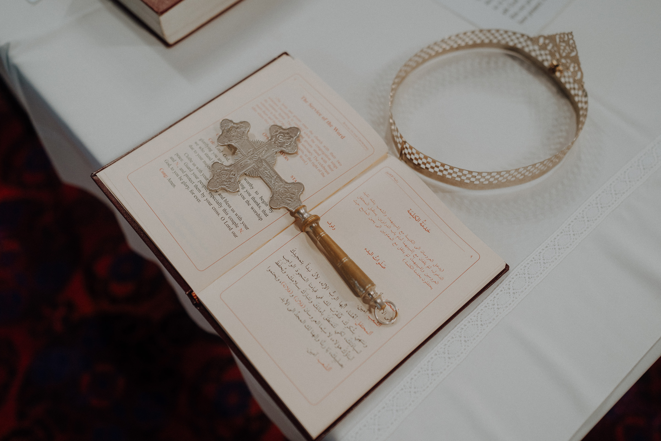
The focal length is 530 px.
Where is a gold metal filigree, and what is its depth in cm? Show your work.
Pixel: (532, 51)
Edges: (411, 166), (574, 43)
Size in pixels = sqrt((574 - 411)**2 + (166 - 43)**2) = 204 px
Physical size ~ 19.3 cm
Depth = focal length * physical size / size in pixels = 530 * 19.3 / 204 = 50.1 cm
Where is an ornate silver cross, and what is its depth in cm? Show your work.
Pixel: (290, 201)
Edges: (221, 121), (393, 322)
Size in pixels = sqrt((393 - 221)**2 + (322 - 121)**2) = 265 px
Physical size ~ 22.1 cm
Depth = focal length * physical size / size in pixels = 530 * 22.1 / 265 = 44.2 cm
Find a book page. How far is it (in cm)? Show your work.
Pixel: (246, 210)
Edges: (141, 226), (349, 107)
Size in pixels = sqrt((349 - 141)**2 + (226 - 107)**2) = 240 px
Physical size ~ 20.5 cm
Depth = focal length * physical size / size in pixels = 530 * 20.5 / 240 = 45.3 cm
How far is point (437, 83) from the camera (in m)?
0.527
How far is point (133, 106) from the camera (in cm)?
50.4
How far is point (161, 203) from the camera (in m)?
0.442
